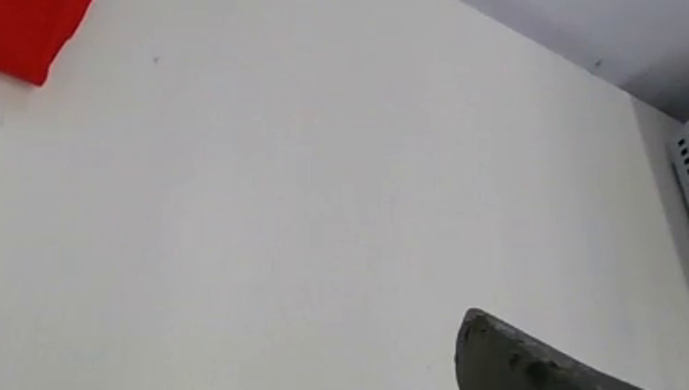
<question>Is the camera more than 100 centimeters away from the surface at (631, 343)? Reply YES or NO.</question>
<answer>NO</answer>
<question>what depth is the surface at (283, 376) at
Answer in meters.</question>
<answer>0.437 meters</answer>
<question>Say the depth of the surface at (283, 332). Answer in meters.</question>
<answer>0.451 meters</answer>
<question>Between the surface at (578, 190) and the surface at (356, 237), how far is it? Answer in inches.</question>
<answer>10.5 inches</answer>
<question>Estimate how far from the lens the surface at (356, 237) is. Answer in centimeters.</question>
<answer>52.0 centimeters</answer>
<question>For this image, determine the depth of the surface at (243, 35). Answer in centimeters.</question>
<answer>54.1 centimeters</answer>
